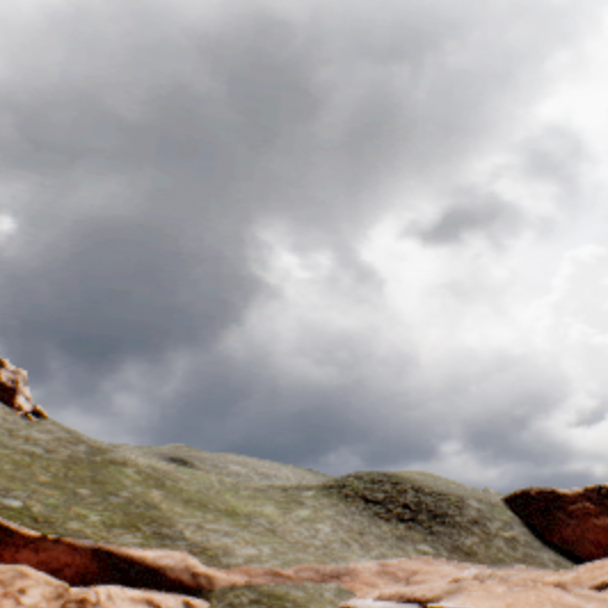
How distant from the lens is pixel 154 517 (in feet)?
161

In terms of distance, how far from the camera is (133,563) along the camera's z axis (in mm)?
36229

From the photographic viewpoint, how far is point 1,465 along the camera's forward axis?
5548 cm

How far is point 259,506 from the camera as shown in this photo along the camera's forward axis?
5866cm

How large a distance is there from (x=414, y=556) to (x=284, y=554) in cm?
835

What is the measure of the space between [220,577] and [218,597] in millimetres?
1637

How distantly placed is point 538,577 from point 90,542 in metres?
19.9

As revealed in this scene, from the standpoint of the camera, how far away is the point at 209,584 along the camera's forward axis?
37218mm

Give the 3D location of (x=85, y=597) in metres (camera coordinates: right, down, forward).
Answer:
(-7.70, 10.77, 30.39)

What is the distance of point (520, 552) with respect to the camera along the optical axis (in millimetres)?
56232

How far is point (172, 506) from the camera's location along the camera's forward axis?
5278cm

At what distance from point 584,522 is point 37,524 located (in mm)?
42470

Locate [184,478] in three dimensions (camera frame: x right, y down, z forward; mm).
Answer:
(-9100, 14136, 65058)

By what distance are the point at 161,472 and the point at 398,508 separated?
2014 centimetres

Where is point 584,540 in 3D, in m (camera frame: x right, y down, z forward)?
(23.93, 19.66, 60.56)

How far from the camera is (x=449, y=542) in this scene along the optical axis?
55420 millimetres

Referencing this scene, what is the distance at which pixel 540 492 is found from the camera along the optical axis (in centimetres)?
6507
